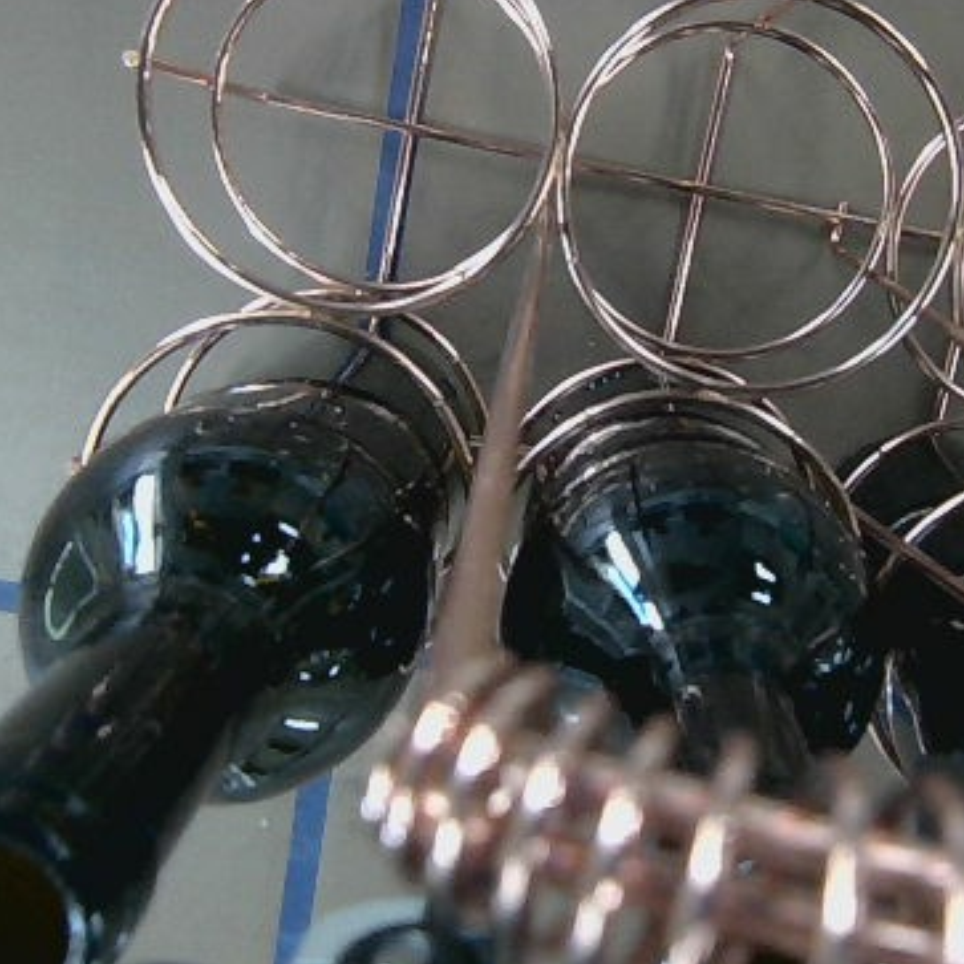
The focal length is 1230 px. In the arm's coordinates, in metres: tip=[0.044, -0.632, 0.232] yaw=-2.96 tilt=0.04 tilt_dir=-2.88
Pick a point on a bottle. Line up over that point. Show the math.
Bottle: at (232, 572)
Where the gripper would land: (723, 824)
Offset right in the image ≈ -0.074 m
Offset up in the image ≈ 0.025 m
Image right, in the arm's axes = (cos(yaw), sin(yaw)) = (cos(-2.96), sin(-2.96)) = (-0.984, -0.181)
Image up, in the arm's axes = (-sin(yaw), cos(yaw)) = (0.181, -0.984)
Move = offset right * image right + offset up * image up = -0.074 * (-0.984, -0.181) + 0.025 * (0.181, -0.984) = (0.077, -0.011) m
Target = tip + move = (0.044, -0.632) + (0.077, -0.011) = (0.121, -0.643) m
Distance to move = sqrt(0.077^2 + (-0.011)^2) = 0.078 m
Lined up to begin with (within 0.02 m)? 0.078 >= 0.02, so no
